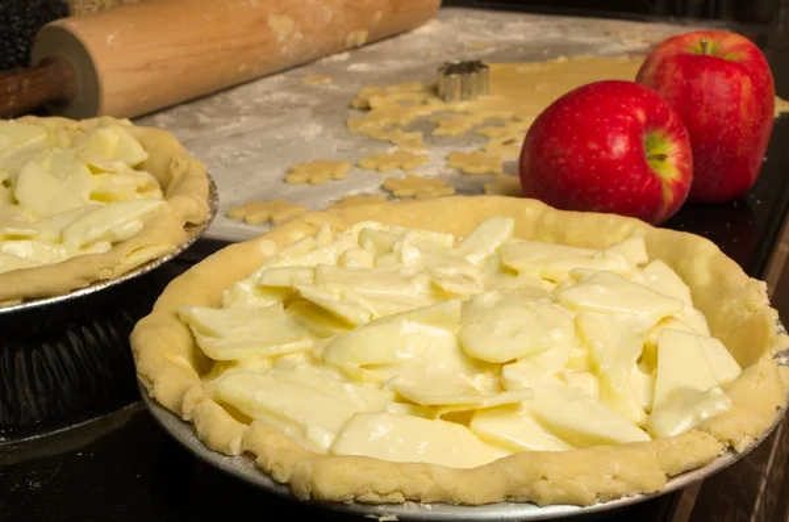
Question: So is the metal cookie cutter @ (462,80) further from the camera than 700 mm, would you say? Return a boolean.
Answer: True

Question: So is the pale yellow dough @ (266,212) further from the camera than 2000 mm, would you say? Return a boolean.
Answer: False

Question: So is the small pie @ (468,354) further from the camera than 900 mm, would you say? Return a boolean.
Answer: False

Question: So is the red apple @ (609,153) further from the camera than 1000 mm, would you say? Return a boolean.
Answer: False

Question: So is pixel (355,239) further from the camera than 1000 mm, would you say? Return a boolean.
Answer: False

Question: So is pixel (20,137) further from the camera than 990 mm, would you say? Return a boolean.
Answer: False

